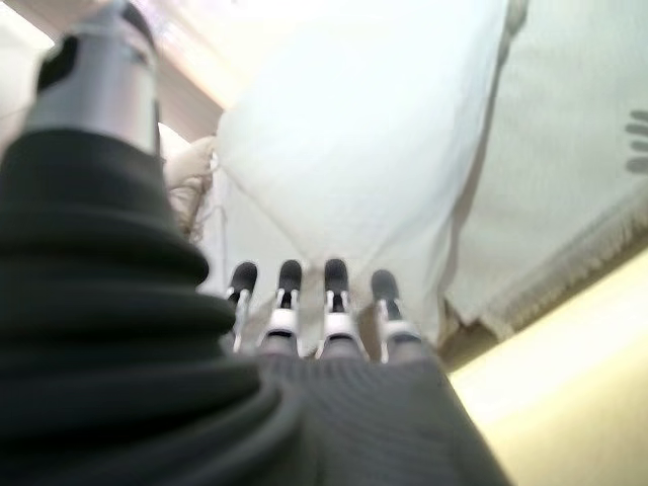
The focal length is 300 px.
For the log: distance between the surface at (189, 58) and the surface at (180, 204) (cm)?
216.3

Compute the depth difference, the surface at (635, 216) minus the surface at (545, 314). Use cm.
-9.7

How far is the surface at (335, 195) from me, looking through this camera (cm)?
52.2

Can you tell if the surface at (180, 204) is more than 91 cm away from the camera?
yes

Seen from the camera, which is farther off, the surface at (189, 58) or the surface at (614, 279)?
surface at (189, 58)

